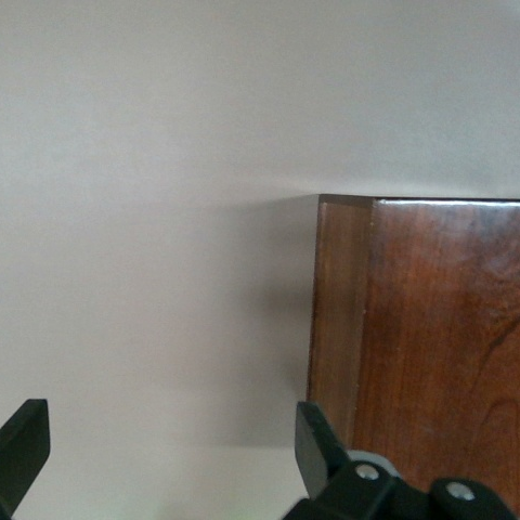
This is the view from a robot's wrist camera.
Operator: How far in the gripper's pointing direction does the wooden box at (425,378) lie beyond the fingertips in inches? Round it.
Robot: 10 inches
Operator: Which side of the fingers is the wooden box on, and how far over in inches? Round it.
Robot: right: 10 inches
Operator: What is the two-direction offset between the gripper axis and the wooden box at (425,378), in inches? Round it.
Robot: right: 10 inches, down: 3 inches
